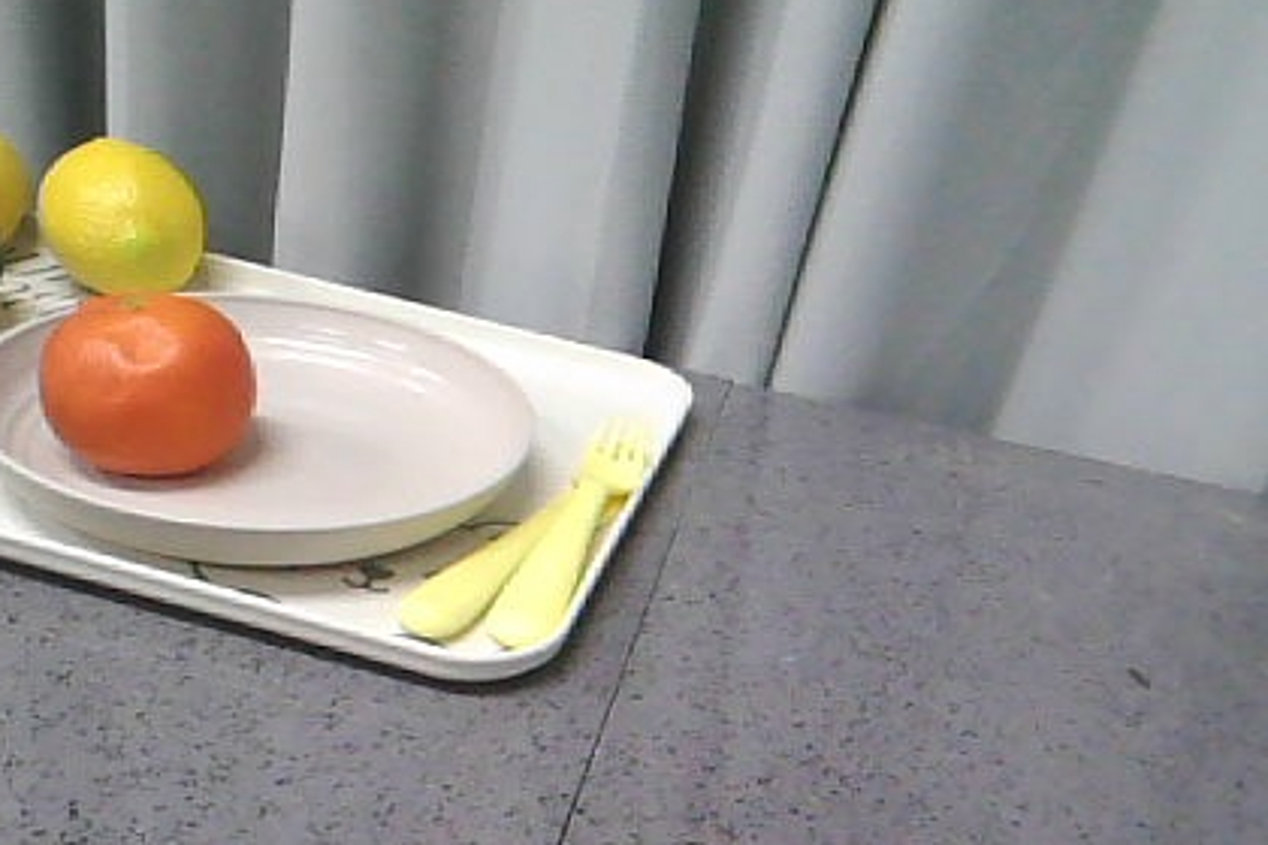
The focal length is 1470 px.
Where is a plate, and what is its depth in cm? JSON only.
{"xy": [390, 430], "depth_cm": 59.2}
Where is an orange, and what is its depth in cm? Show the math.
Position in the image: (149, 384)
Edges: (147, 294), (147, 475)
Size in the image = 475 - 294 = 181 px
Actual size ≈ 6.4 cm
Depth = focal length * actual size / size in the image = 1470 * 6.4 / 181 = 52.0 cm
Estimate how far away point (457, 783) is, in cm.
40.3
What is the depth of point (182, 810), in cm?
37.7
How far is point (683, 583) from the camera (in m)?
0.520
